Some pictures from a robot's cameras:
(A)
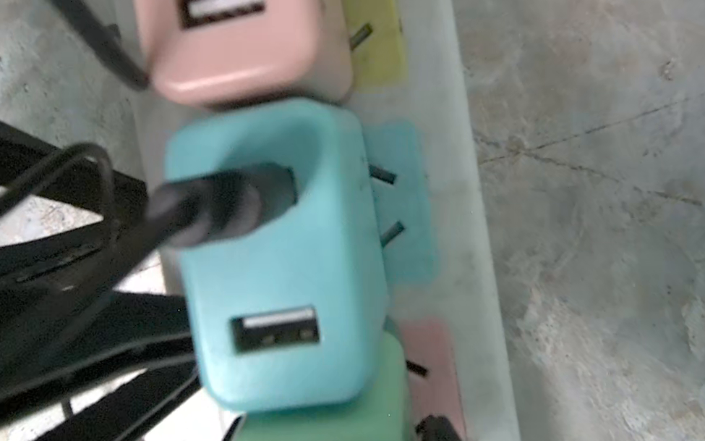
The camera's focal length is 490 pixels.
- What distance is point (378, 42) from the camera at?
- Point (378, 42) sits about 10.6 cm away.
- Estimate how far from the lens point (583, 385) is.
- Roughly 14.5 cm from the viewpoint.
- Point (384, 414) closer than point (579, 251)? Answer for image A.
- yes
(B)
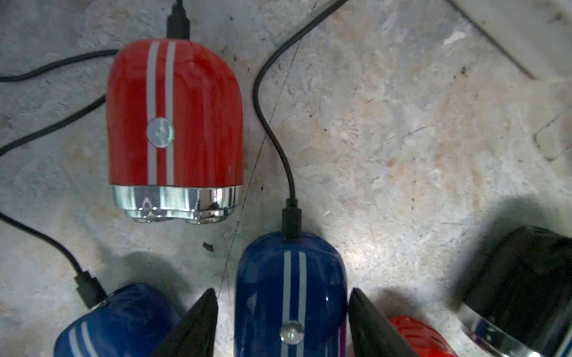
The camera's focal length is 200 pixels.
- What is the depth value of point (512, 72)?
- Close to 10.4 cm.
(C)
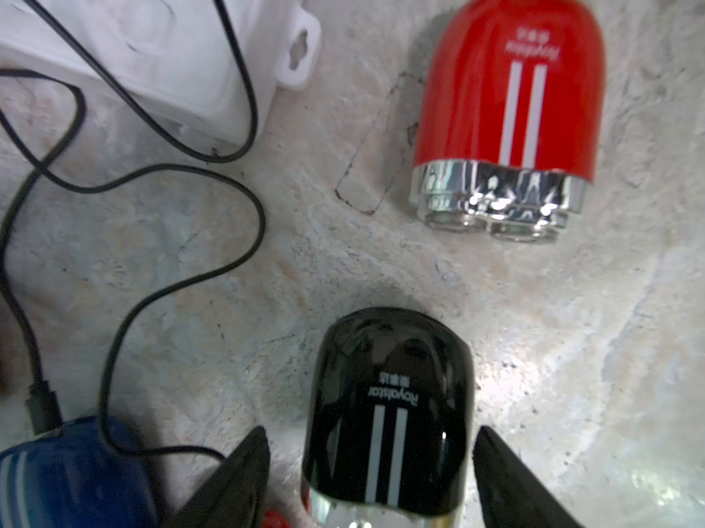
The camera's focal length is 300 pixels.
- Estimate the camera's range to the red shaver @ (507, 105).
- Maybe 8.4 cm.
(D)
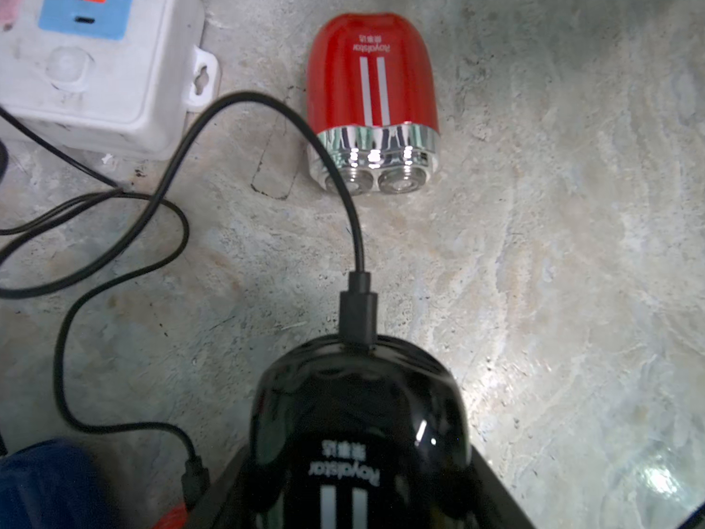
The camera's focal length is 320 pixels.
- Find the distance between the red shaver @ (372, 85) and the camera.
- Estimated at 12.8 cm.
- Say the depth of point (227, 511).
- Its depth is about 6.2 cm.
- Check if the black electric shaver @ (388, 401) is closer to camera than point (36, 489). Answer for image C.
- yes
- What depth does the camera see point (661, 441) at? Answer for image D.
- About 14.5 cm.
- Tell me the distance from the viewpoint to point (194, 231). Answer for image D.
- About 15.1 cm.
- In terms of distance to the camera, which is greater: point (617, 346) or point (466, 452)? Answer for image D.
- Point (617, 346) is farther.
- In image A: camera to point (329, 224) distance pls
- Somewhere near 6.8 cm.
